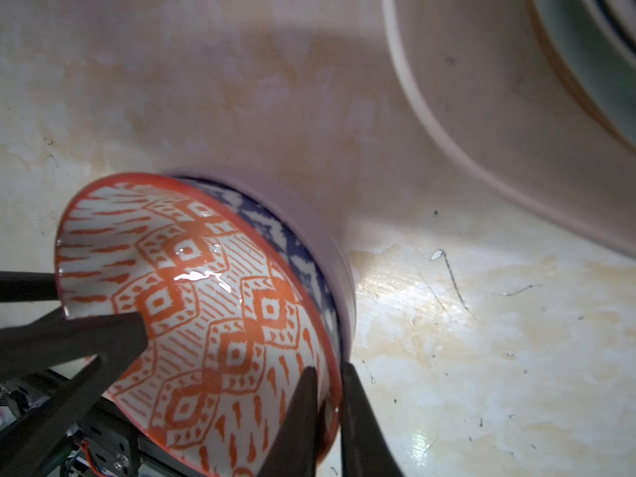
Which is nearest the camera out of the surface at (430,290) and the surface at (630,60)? surface at (630,60)
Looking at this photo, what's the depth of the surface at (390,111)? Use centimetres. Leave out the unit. 12.6
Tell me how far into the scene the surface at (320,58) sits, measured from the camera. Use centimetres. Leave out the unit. 12.9
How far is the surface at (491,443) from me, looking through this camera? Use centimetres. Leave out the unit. 16.3
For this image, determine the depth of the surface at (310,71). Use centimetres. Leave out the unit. 13.2
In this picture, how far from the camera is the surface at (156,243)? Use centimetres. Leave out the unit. 13.3
